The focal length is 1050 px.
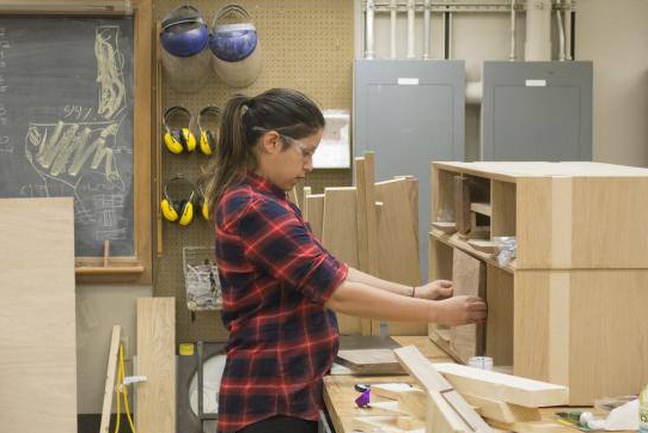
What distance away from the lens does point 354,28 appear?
5131 mm

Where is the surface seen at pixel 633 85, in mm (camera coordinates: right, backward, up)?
(1535, -5246, 650)

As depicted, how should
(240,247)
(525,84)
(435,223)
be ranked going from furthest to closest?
(525,84) → (435,223) → (240,247)

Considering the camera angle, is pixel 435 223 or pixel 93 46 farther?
pixel 93 46

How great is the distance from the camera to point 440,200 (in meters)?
3.48

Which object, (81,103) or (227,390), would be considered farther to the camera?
(81,103)

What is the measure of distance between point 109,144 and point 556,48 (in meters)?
2.24

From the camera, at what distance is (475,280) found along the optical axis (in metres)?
2.70

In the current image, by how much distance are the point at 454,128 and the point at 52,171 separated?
1954mm

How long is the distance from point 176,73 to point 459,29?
1414mm

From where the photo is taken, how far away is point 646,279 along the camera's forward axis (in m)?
2.29

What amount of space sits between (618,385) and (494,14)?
3203 millimetres

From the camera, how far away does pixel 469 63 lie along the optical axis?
5210mm

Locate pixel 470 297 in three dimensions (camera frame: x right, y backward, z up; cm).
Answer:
(36, -258, -20)

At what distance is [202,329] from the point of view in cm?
524

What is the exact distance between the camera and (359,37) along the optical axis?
16.9 ft

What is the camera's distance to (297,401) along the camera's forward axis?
7.36ft

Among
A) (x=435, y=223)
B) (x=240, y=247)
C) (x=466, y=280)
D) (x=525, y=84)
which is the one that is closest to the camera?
(x=240, y=247)

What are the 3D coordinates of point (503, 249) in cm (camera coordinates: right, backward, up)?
(41, -239, -7)

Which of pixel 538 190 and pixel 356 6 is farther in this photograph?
pixel 356 6

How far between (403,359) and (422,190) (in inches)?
117

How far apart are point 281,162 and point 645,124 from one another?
3434mm

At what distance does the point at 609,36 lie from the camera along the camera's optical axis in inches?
206
